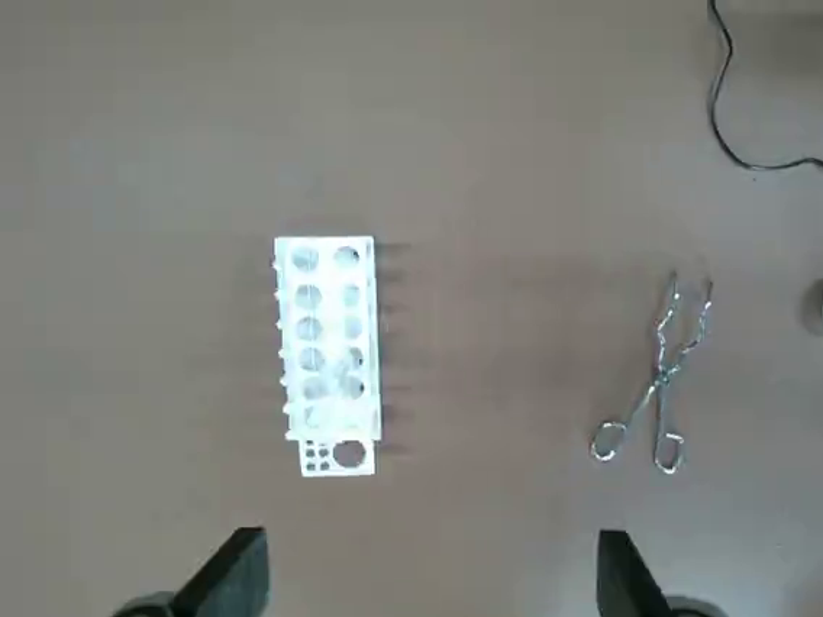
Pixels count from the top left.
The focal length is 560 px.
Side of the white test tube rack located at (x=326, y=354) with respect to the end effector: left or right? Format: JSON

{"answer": "left"}

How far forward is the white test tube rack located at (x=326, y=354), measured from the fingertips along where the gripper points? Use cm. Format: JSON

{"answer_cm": 35.6}

